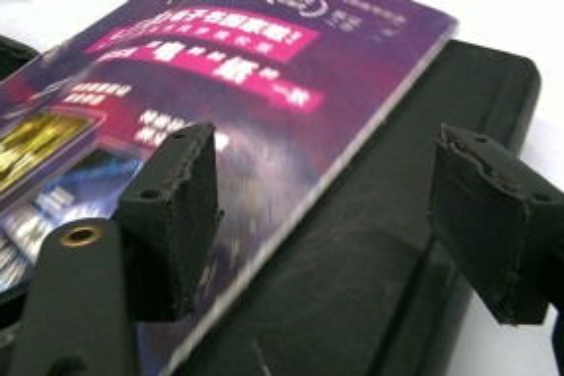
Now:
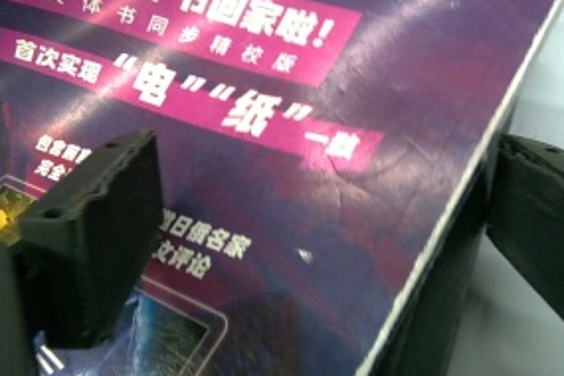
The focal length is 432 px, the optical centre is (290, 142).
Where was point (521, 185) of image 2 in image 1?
on the gripper
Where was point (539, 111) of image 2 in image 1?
hidden
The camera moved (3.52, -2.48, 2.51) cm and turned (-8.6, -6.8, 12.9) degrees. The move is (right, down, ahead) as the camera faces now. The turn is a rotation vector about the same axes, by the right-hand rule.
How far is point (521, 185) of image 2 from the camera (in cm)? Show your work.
Same point in image 1: it moves with the camera, so can't triangulate
Depth by eye ~ 8.1 cm
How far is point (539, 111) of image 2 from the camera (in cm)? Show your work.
Same point in image 1: hidden, so can't triangulate
Depth by eye ~ 13.4 cm
